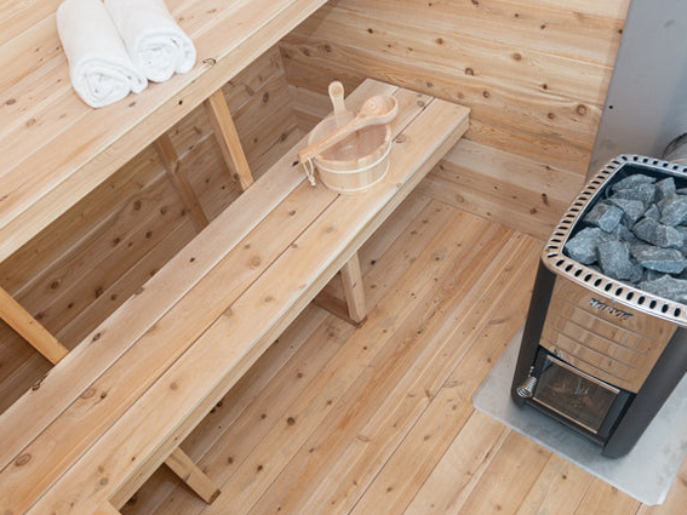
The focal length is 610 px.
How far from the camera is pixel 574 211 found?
4.15ft

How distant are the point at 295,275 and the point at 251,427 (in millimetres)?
586

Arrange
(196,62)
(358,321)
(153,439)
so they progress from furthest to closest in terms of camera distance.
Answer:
(358,321)
(196,62)
(153,439)

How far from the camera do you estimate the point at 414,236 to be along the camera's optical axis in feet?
7.59

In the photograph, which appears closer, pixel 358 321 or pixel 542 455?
pixel 542 455

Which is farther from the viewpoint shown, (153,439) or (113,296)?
(113,296)

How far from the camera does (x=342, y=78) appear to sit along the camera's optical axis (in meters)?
2.41

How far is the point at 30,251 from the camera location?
2031mm

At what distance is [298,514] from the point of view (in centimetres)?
166

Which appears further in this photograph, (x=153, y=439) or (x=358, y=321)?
(x=358, y=321)

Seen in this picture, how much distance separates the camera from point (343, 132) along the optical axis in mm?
1707

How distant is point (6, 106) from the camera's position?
1.57 metres

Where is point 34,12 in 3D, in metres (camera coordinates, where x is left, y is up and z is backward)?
(0.80, 0.63, -1.62)

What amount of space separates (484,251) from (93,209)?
4.63ft

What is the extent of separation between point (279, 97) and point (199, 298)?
56.6 inches

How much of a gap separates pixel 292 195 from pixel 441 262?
68cm

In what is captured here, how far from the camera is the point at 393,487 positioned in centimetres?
167

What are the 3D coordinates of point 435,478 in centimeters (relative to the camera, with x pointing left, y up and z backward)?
(-26, -63, -168)

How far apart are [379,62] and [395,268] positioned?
72 centimetres

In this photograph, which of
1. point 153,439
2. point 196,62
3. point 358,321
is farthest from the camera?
point 358,321

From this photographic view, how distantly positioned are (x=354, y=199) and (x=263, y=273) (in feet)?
1.16

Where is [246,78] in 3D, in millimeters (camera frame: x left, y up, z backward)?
(406, 727, -2586)

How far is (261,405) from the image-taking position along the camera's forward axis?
1.93m
